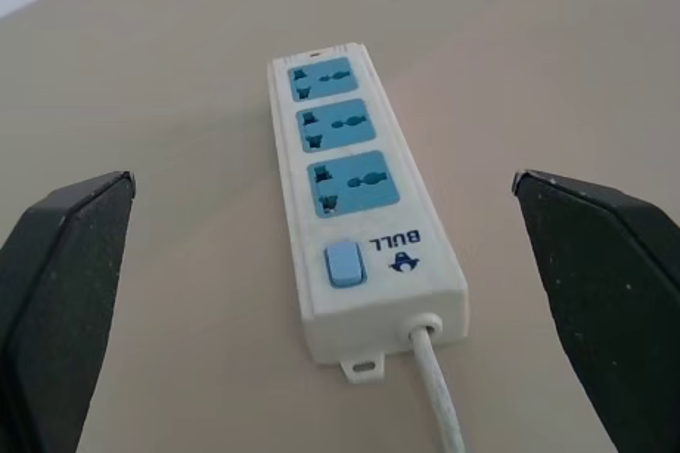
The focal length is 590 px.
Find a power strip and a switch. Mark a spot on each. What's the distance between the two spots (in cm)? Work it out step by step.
Power strip: at (379, 276), depth ~ 19.3 cm
Switch: at (344, 257), depth ~ 19.9 cm
Difference in the image plane ~ 1.2 cm
Depth difference = 19.9 - 19.3 = 0.6 cm
Total distance = sqrt(difference in the image plane**2 + depth difference**2) = sqrt(1.2**2 + 0.6**2) = 1.3 cm
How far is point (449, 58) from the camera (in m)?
0.340
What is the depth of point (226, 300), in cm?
24.3
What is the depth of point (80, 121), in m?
0.385
